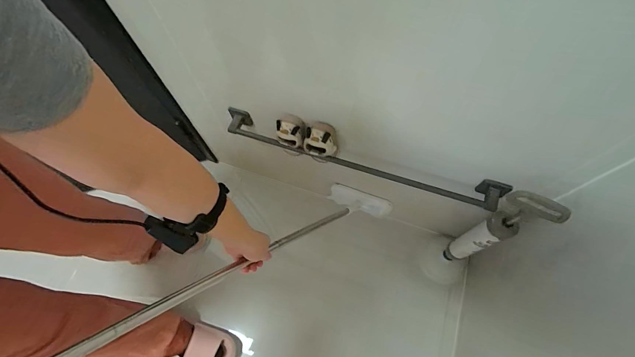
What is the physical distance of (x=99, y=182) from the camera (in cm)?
29.9

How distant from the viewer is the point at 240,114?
2.469ft

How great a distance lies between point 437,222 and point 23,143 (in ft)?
2.999

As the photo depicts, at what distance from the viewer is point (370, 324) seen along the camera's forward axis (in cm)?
102.7

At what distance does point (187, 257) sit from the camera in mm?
984

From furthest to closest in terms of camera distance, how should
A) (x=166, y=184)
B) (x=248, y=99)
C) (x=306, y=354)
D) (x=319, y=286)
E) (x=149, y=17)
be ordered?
1. (x=319, y=286)
2. (x=306, y=354)
3. (x=248, y=99)
4. (x=149, y=17)
5. (x=166, y=184)

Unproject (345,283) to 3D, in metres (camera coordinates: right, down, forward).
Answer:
(0.107, 0.404, 1.114)

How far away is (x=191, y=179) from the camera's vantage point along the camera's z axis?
0.363 m

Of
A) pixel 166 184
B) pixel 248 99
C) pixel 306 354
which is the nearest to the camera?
pixel 166 184

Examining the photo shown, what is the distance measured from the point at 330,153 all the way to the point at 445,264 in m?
0.652

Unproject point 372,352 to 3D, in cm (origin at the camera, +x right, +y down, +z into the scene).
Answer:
(18.5, 58.5, 97.5)

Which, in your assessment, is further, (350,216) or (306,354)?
(350,216)

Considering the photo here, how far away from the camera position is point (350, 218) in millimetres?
1182

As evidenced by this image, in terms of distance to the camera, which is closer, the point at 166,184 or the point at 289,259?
the point at 166,184

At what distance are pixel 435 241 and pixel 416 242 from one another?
0.214 ft

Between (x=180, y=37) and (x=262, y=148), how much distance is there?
1.254 ft

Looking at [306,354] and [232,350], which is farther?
[306,354]

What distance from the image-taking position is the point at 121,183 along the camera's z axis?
31.4 cm

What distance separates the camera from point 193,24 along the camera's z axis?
54.8 cm

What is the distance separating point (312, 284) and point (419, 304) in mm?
390

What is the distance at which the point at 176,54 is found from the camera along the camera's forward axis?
0.620m

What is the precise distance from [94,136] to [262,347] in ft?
3.028

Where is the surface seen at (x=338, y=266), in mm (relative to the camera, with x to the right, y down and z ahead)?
(83, 345, 1142)
